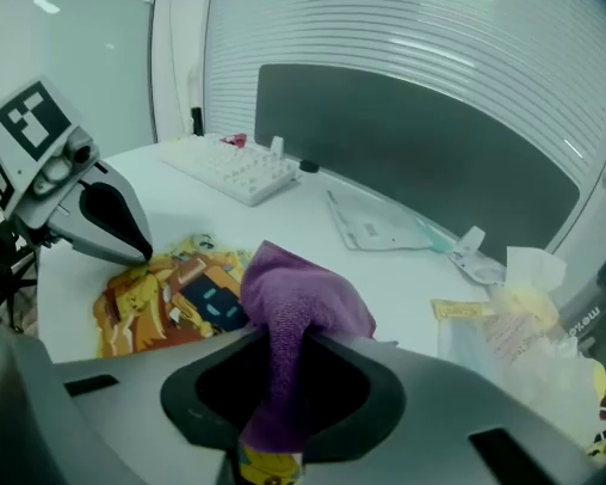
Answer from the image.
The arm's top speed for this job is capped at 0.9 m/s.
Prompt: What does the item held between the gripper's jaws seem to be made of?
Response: It seems to be made of soft woven fabric.

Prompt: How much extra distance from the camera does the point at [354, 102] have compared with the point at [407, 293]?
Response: My estimate is 114 mm.

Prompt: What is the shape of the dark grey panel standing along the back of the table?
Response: A long rectangle with rounded corners

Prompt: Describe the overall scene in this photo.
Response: A gripper in the foreground holds a purple cloth above a white table, while another gripper with a black-and-white marker reaches in from the left. A colourful cartoon-patterned item lies on the table, with a white keyboard-like object behind it and plastic packaging on the right. A dark grey panel and window blinds are in the background.

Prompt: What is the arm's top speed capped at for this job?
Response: 0.9 m/s

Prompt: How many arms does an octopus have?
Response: Eight

